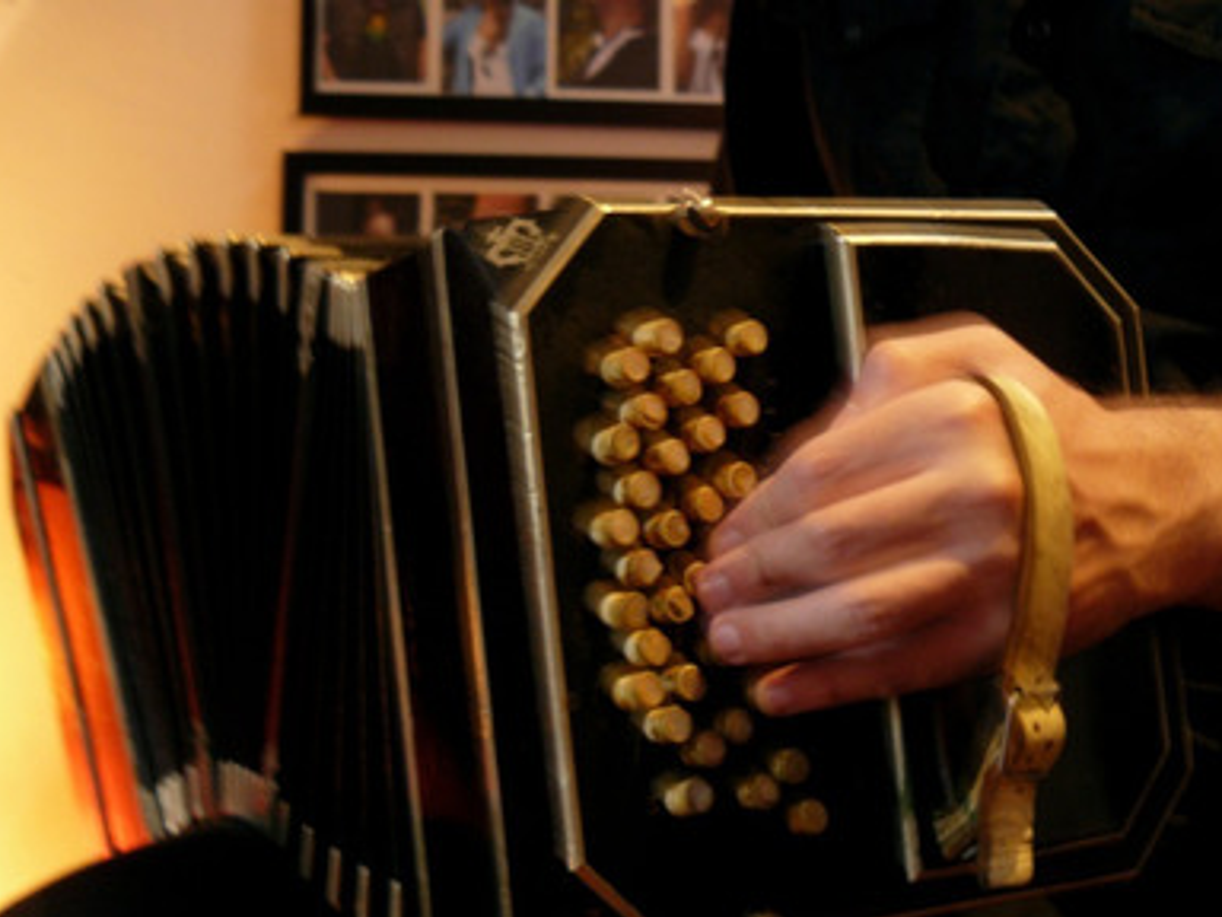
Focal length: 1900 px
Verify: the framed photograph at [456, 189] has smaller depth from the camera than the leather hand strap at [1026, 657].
No
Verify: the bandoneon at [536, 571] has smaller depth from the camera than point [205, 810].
Yes
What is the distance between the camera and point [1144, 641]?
66.0 cm
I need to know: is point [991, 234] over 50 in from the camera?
No
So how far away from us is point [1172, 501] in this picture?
59.9 cm
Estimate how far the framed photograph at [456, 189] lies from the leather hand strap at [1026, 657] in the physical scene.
78.1 cm
